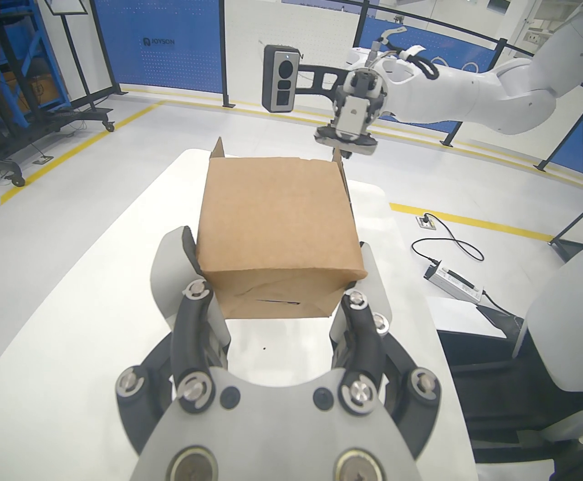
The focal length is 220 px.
Nearer to camera: the carton at (277,218), or the spot at (61,264)? Answer: carton at (277,218)
The power adapter at (452,282) and the spot at (104,19): which one is nearer to the camera? Answer: power adapter at (452,282)
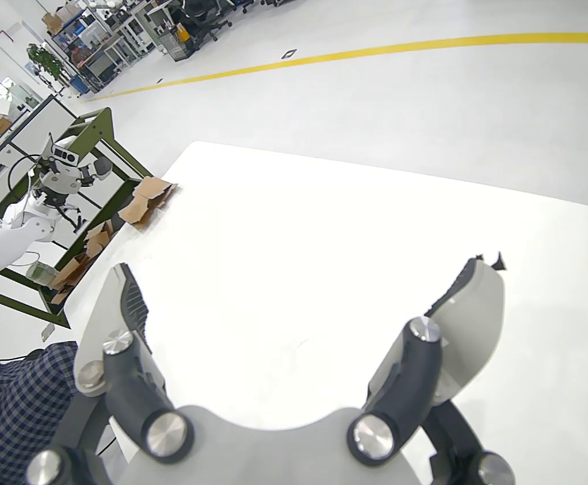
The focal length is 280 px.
Nearer to camera: the spot at (464,373), or the dark green rack at (96,126)? Answer: spot at (464,373)
The spot at (553,447) and the spot at (319,319): which one is nearer to the camera? Answer: spot at (553,447)
